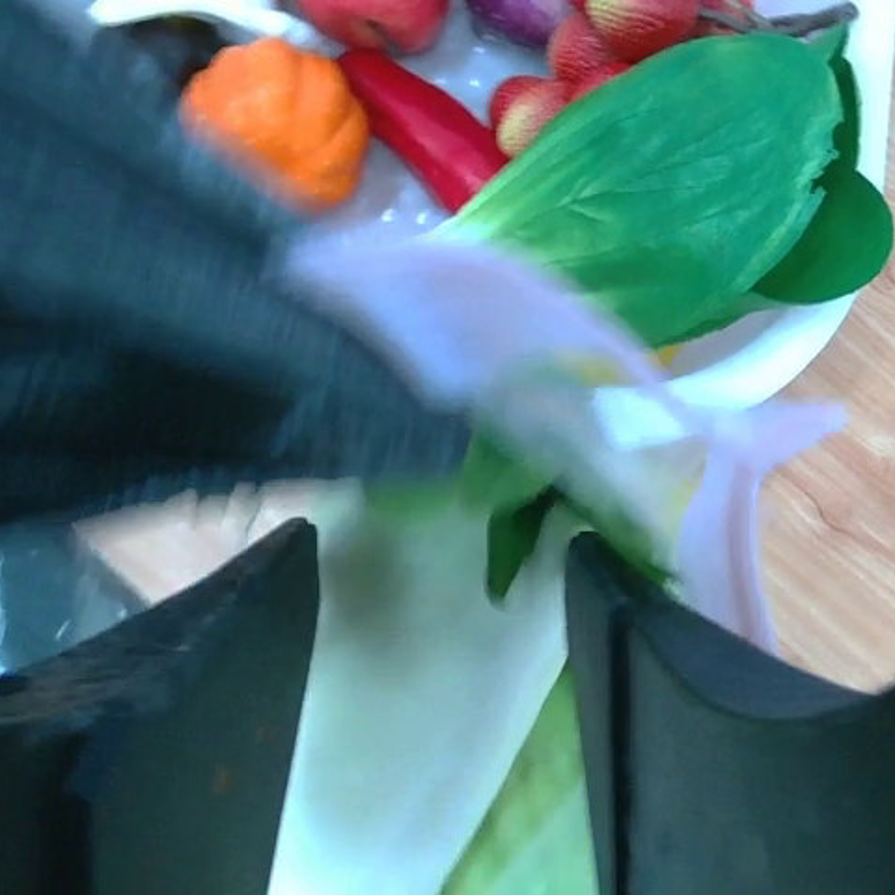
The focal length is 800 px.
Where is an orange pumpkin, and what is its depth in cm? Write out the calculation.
Location: (273, 107)
Opposite edges: (211, 62), (362, 161)
Apparent span = √((362 - 211)² + (161 - 62)²) = 181 px
Actual span ≈ 7.4 cm
Depth = focal length · actual span / apparent span = 800 · 7.4 / 181 = 32.7 cm
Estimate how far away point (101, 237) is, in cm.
5.2
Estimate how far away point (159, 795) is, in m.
0.068
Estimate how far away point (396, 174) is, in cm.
40.0
